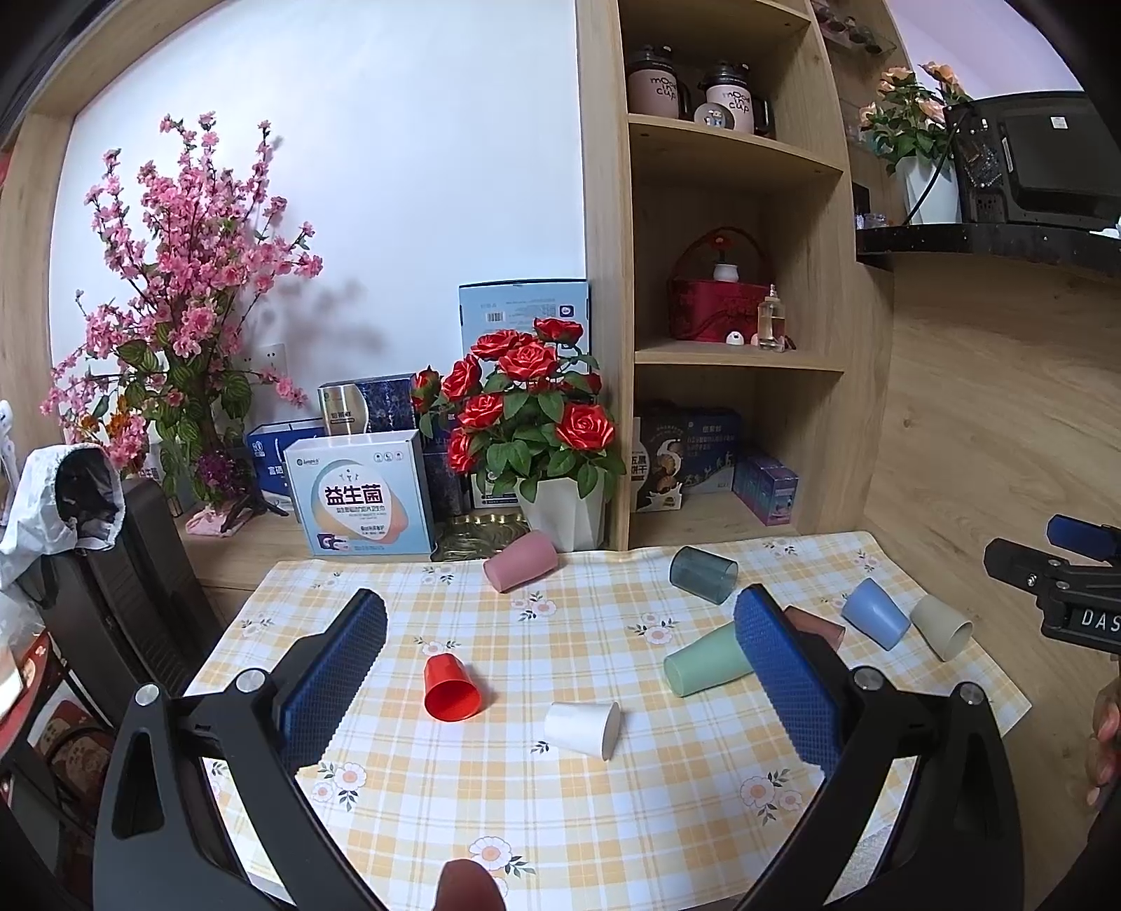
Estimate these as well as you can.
Input: Give the pixel coordinates of the checked tablecloth. If something is missing from the image, reply "absent".
Output: [491, 792]
Input: Work out how far the red cup at [450, 687] is from the camera's viewpoint. Use centimetres. If something is missing from the image, reply "absent".
Output: 45.0 cm
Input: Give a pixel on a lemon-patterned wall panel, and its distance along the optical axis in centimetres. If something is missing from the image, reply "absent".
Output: absent
Input: Give a pixel on a rose pot, and its distance along the optical axis in centimetres. If something is missing from the image, reply "absent".
Output: [554, 491], 68.8 cm
Input: Say the depth of the green cup at [705, 659]. Use centimetres. If something is missing from the image, reply "absent".
Output: 43.9 cm
